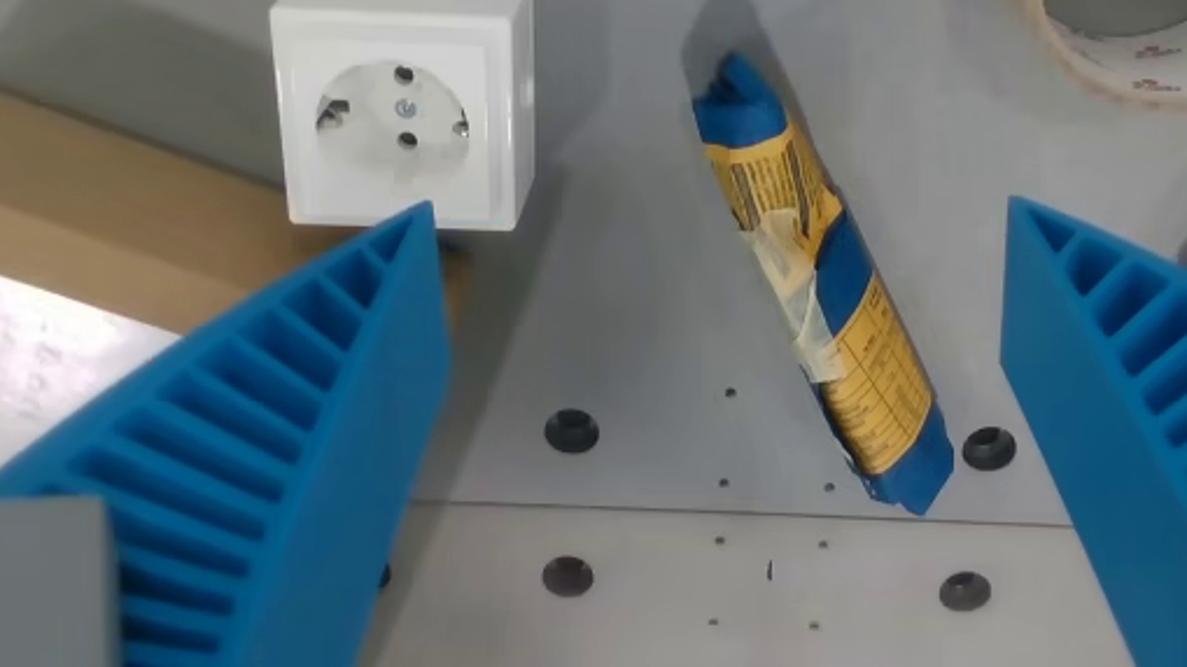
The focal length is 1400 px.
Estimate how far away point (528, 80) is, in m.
0.40
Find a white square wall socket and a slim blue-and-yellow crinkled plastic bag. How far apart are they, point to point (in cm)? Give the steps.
White square wall socket: at (402, 94), depth ≈ 38.2 cm
Slim blue-and-yellow crinkled plastic bag: at (822, 285), depth ≈ 41.2 cm
Gap across the image ≈ 12.8 cm
Depth gap = 41.2 - 38.2 = 3.0 cm
Distance = √(gap across the image² + depth gap²) = √(12.8² + 3.0²) = 13.1 cm
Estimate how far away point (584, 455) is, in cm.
47.3
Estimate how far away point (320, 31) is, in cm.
36.0
